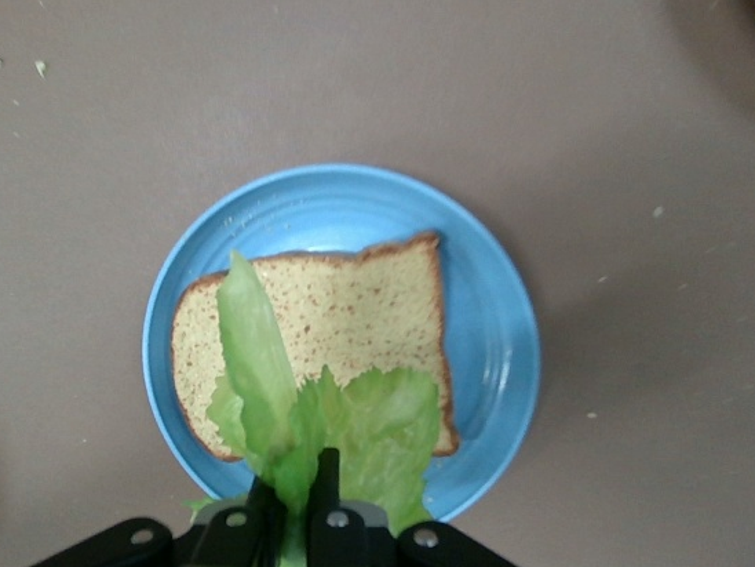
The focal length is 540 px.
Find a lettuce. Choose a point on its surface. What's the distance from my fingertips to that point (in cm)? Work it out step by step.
Where the fingertips would meet: pixel (303, 480), depth ≈ 16.4 cm
Lettuce: pixel (277, 422), depth ≈ 14.9 cm
Ahead = object depth − fingertip depth = 14.9 − 16.4 = -1.5 cm
Right of the fingertips ≈ -0.6 cm
Down from the fingertips ≈ -2.2 cm
Straight-line distance = √(ahead² + right² + down²) = √((-1.5)² + (-0.6)² + (-2.2)²) = 2.7 cm
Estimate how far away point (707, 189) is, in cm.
25.9
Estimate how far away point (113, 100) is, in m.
0.28
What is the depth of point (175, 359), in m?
0.28
